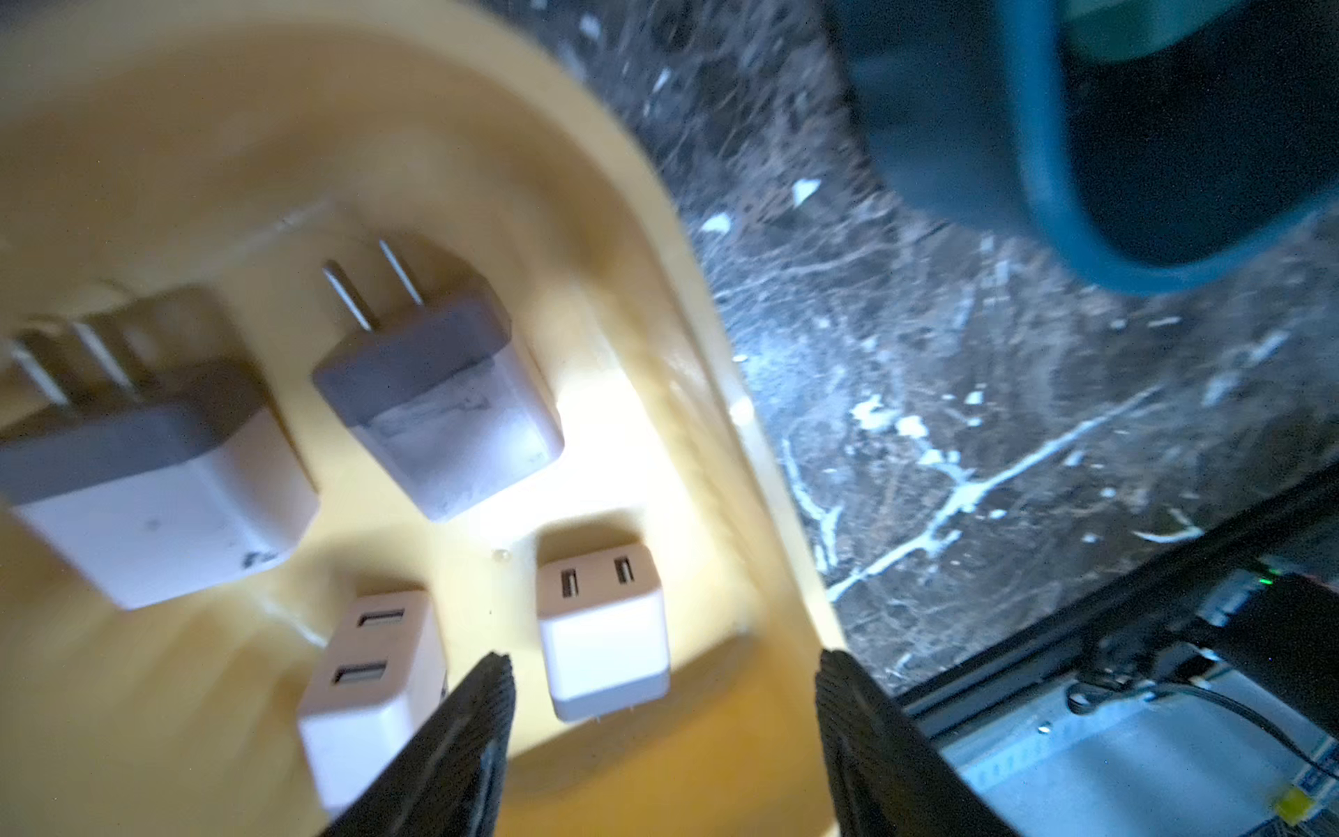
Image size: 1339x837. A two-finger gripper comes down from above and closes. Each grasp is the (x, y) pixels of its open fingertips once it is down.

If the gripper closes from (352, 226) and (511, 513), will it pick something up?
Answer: Yes

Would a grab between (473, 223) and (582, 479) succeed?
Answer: No

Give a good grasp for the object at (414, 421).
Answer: [[391, 234], [514, 497]]

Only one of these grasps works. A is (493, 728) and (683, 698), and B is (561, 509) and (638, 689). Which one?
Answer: B

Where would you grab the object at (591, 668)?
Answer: [[508, 635], [683, 588]]

